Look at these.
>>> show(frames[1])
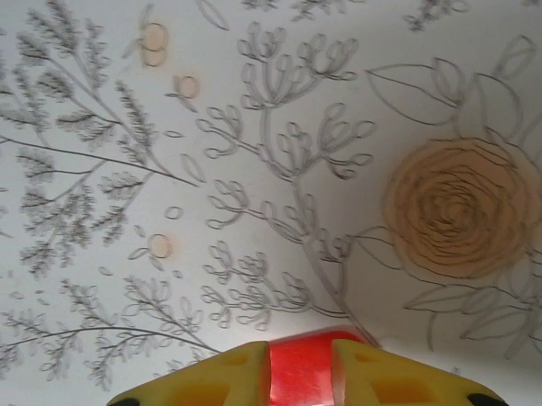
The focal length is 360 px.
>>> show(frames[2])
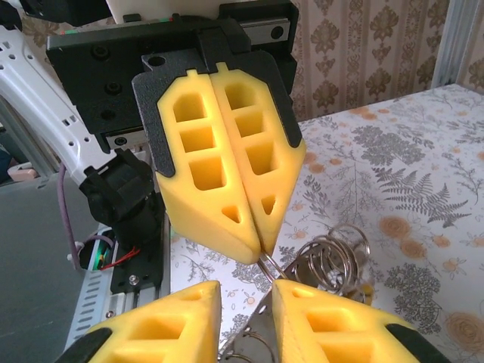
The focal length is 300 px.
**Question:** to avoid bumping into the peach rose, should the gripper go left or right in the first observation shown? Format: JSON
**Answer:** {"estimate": "left"}

